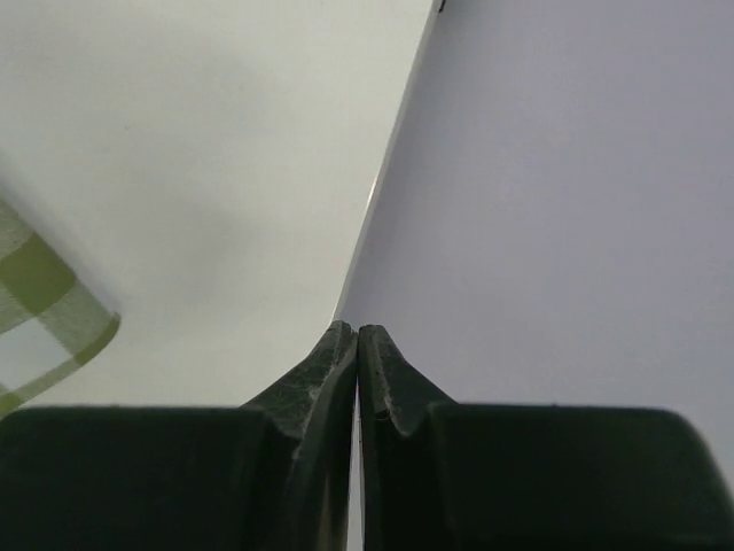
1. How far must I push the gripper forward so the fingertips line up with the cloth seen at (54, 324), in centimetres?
1.9 cm
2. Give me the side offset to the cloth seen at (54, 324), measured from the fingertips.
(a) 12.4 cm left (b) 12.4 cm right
(a) 12.4 cm left
